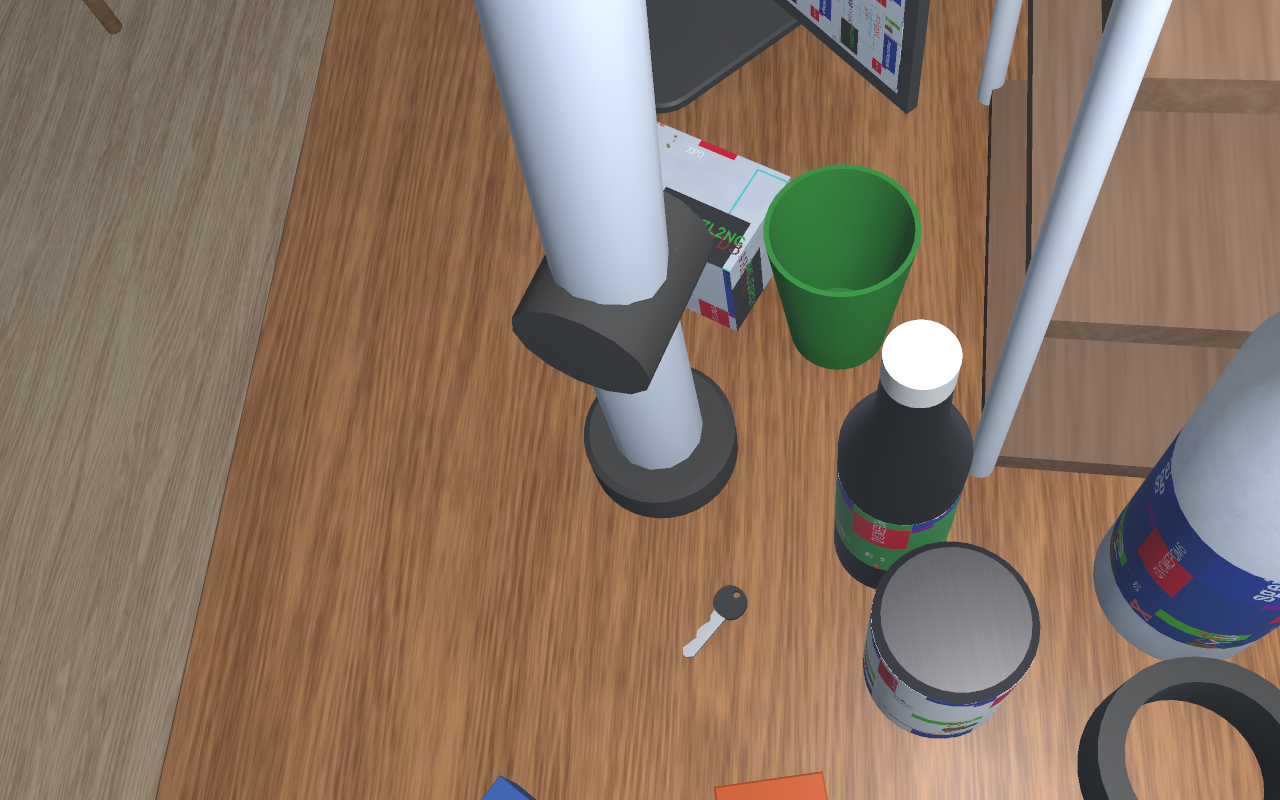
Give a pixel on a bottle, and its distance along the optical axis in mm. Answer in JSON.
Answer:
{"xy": [902, 454], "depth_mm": 494}

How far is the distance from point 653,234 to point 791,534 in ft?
0.87

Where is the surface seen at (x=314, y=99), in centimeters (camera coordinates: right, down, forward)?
(-23.5, -21.7, 84.6)

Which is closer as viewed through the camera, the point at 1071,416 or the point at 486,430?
the point at 1071,416

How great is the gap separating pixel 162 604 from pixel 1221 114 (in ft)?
4.76

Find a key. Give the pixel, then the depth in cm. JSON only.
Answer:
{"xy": [718, 616], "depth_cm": 64.7}

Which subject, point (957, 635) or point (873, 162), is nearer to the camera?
point (957, 635)

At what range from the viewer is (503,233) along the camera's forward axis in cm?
77.5

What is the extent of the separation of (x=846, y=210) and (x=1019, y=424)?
154 millimetres

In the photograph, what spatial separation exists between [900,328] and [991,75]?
14.11 inches

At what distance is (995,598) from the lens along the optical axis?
0.53 m

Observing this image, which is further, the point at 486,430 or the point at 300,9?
the point at 300,9

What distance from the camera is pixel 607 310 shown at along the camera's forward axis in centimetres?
48.0

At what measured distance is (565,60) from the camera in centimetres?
34.0

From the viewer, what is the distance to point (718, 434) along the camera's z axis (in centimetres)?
65.7

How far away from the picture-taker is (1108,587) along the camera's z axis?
23.74 inches

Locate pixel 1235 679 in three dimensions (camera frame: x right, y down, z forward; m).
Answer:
(0.282, 0.132, 0.555)

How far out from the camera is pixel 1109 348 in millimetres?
666

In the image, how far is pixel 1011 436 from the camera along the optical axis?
0.65 m
